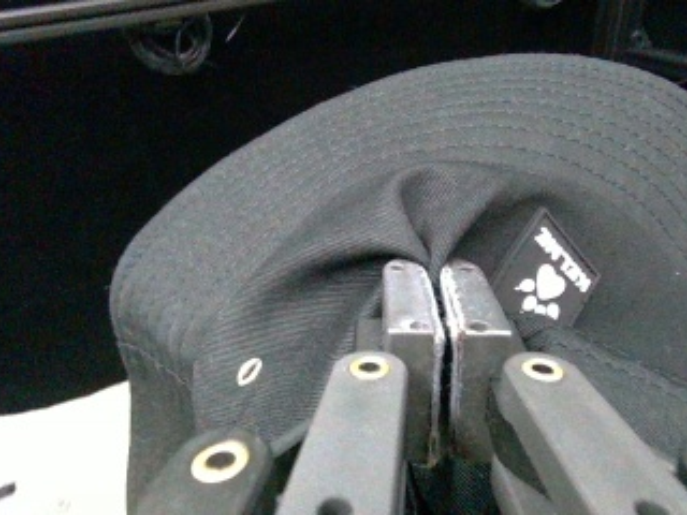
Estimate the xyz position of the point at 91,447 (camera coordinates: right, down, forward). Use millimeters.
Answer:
(-598, 453, 1158)

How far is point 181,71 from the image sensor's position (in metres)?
0.906

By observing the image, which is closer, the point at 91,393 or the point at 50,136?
the point at 50,136

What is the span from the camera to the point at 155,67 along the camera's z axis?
0.890 m

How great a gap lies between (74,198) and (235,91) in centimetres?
39.1

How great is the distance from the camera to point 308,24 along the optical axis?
3.106 ft

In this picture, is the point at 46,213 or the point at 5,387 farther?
the point at 5,387

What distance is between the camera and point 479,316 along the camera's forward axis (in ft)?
0.262

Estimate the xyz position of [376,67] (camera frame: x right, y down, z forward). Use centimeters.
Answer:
(7.7, -43.0, 105.1)

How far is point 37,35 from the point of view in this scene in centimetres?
76.9

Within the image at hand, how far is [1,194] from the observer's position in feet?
3.065

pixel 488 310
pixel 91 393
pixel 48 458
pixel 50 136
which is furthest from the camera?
pixel 91 393

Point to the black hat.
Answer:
[486,162]

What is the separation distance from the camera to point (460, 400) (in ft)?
0.256

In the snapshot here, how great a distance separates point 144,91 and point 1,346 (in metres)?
0.680

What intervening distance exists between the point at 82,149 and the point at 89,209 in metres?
0.131

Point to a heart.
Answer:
(546,280)

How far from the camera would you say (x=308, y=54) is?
3.224ft

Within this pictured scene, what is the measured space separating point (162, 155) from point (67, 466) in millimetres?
757
